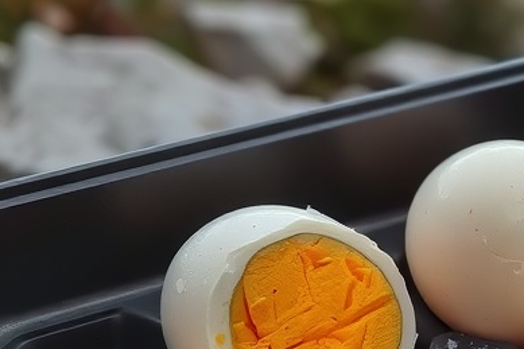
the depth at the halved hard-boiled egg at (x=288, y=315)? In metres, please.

0.299 metres

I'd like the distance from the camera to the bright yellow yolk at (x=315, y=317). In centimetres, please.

29.9 centimetres

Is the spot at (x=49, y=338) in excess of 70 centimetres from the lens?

no

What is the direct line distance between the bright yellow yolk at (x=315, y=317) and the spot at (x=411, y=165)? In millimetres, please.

43 millimetres

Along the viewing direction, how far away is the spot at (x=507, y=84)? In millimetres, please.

330 millimetres

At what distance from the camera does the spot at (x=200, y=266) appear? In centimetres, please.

29.9 centimetres

